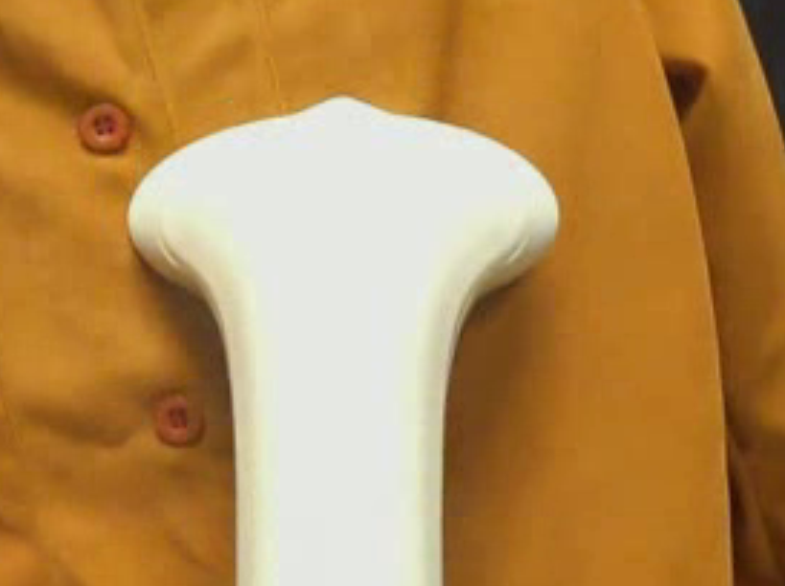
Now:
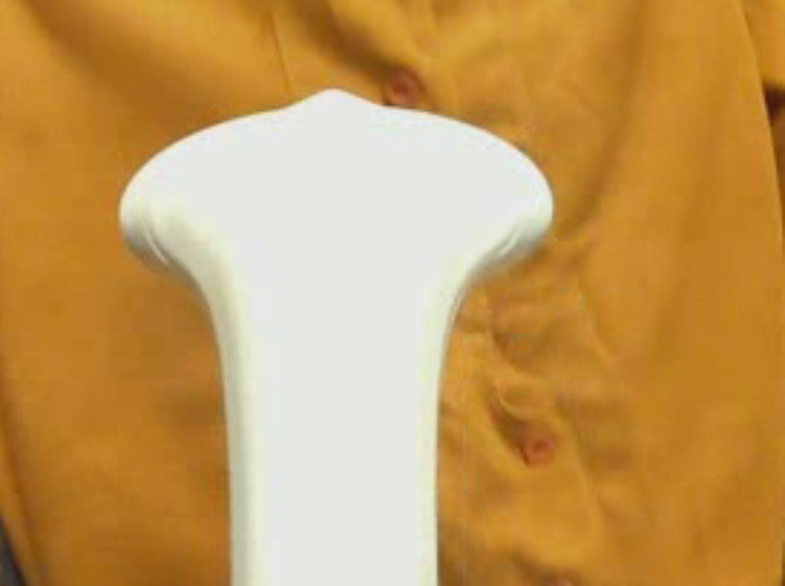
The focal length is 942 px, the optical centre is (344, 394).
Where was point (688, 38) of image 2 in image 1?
[534, 6]
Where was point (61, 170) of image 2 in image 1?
out of view
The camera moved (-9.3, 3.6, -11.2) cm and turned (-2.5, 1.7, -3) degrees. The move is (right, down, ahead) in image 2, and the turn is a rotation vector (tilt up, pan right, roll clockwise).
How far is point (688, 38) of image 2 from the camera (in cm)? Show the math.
In image 1: (534, 6)
Lens distortion: too large to triangulate
Estimated depth ~ 36.7 cm
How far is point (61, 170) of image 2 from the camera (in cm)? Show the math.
In image 1: out of view, so can't triangulate
Estimated depth ~ 33.8 cm
